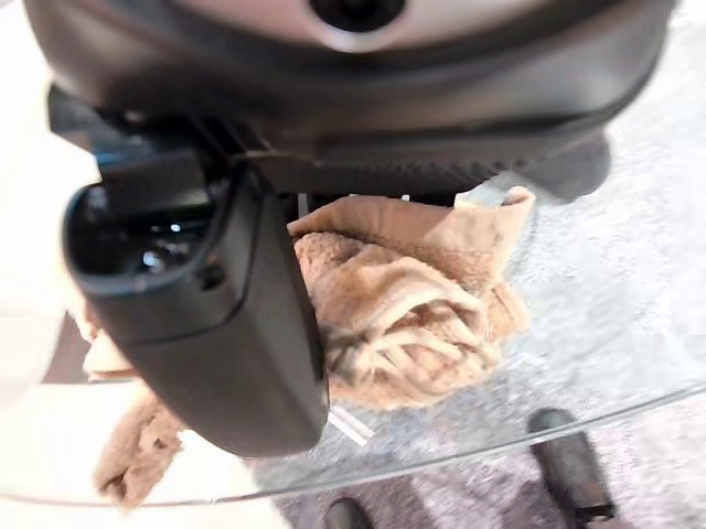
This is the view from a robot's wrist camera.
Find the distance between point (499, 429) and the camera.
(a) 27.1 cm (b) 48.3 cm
(b)

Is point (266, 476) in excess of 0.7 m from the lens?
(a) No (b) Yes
(a)

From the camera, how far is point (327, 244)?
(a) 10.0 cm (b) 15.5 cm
(a)

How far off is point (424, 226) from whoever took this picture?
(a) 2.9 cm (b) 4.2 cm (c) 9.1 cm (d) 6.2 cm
(c)

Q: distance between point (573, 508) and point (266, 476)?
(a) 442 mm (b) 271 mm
(a)

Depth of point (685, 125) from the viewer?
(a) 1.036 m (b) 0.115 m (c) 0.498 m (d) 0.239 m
(c)

